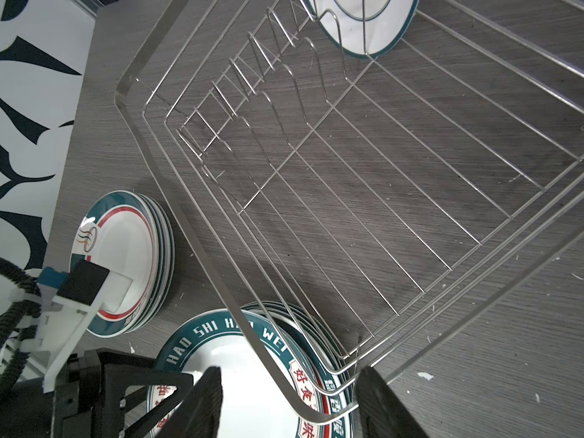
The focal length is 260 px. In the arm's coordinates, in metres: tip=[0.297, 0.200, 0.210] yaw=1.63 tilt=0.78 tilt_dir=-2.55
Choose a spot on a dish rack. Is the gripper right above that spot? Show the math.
Dish rack: at (365, 198)
Spot straight below the gripper: (373, 315)
Offset right in the image ≈ -0.002 m
Offset up in the image ≈ 0.117 m
Image right, in the arm's axes = (cos(yaw), sin(yaw)) = (cos(1.63), sin(1.63)) = (-0.059, 0.998)
Image up, in the arm's axes = (-sin(yaw), cos(yaw)) = (-0.998, -0.059)
Move = offset right × image right + offset up × image up = -0.002 × (-0.059, 0.998) + 0.117 × (-0.998, -0.059) = (-0.117, -0.009) m
New position = tip + move = (0.297, 0.200) + (-0.117, -0.009) = (0.180, 0.191) m
Distance to move = √((-0.117)² + (-0.009)²) = 0.117 m
Lined up (within 0.02 m)? 0.117 ≥ 0.02, so no
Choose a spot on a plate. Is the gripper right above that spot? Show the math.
Plate: at (380, 39)
Spot straight below the gripper: (373, 315)
Offset right in the image ≈ 0.031 m
Offset up in the image ≈ 0.246 m
Image right, in the arm's axes = (cos(yaw), sin(yaw)) = (cos(1.63), sin(1.63)) = (-0.059, 0.998)
Image up, in the arm's axes = (-sin(yaw), cos(yaw)) = (-0.998, -0.059)
Move = offset right × image right + offset up × image up = 0.031 × (-0.059, 0.998) + 0.246 × (-0.998, -0.059) = (-0.247, 0.016) m
New position = tip + move = (0.297, 0.200) + (-0.247, 0.016) = (0.050, 0.216) m
Distance to move = √((-0.247)² + 0.016²) = 0.248 m
Lined up (within 0.02 m)? 0.248 ≥ 0.02, so no
